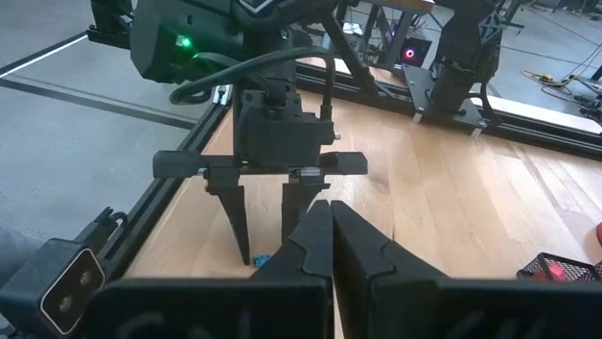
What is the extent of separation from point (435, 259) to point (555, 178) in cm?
31.9

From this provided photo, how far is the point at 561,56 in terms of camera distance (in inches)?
143.91

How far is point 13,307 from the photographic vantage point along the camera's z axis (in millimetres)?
170

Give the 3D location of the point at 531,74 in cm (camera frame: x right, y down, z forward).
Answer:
(258.4, -106.4, 346.8)

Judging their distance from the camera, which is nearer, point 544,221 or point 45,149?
point 544,221

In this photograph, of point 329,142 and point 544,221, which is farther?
point 544,221

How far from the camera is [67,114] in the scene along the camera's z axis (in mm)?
1650

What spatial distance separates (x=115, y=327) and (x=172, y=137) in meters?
1.770

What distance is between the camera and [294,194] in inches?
10.71

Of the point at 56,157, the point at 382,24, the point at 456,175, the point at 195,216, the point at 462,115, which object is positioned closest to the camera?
the point at 195,216

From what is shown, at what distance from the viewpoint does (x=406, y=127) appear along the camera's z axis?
0.517 meters

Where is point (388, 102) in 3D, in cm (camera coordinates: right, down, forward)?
(15.1, -11.6, 53.8)

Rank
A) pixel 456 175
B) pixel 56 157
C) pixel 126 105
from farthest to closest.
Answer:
pixel 126 105, pixel 56 157, pixel 456 175

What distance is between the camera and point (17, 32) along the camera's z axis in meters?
2.229

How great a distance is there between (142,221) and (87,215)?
117.0 centimetres

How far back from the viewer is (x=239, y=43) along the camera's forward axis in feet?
0.742

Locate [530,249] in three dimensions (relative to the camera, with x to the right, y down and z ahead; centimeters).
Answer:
(26.4, 9.2, 35.6)

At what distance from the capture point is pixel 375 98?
1.763ft

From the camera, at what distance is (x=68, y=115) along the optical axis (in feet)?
5.395

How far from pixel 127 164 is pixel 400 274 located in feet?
5.346

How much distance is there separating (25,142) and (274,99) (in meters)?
1.754

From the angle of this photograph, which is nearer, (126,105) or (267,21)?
(267,21)

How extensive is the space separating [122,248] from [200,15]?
7.65 inches
